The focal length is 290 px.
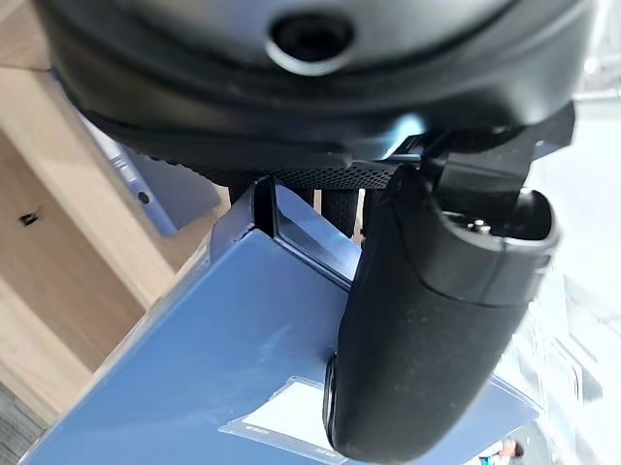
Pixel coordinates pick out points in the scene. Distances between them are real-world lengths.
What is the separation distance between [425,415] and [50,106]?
0.571 meters

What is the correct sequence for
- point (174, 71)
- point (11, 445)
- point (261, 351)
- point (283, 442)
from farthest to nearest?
point (11, 445) > point (283, 442) > point (261, 351) > point (174, 71)

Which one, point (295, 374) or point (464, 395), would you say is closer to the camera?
point (464, 395)

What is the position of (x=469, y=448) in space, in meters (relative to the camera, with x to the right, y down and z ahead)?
(0.089, 0.126, 0.182)

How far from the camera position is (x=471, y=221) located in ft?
0.186

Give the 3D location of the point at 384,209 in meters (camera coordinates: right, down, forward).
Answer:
(0.013, -0.007, 0.064)

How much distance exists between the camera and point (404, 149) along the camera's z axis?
0.217ft

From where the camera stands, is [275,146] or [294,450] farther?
[294,450]

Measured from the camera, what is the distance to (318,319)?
95 mm

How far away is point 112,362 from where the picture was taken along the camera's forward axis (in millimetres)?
108

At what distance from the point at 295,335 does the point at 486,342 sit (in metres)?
0.058

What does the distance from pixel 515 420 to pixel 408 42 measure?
20.6 centimetres

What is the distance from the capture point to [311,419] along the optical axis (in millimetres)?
126

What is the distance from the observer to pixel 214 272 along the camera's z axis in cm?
8.5

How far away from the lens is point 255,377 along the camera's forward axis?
0.111 metres

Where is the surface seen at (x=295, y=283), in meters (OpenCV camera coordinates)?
(-0.009, 0.012, 0.091)

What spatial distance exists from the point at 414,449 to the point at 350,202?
0.088 meters

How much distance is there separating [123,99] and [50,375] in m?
0.794

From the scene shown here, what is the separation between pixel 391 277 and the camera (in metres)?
0.061

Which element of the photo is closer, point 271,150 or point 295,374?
point 271,150

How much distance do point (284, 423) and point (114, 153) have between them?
0.499 metres

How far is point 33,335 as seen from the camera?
57.4 cm

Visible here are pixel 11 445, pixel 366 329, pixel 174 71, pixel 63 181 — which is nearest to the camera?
pixel 174 71
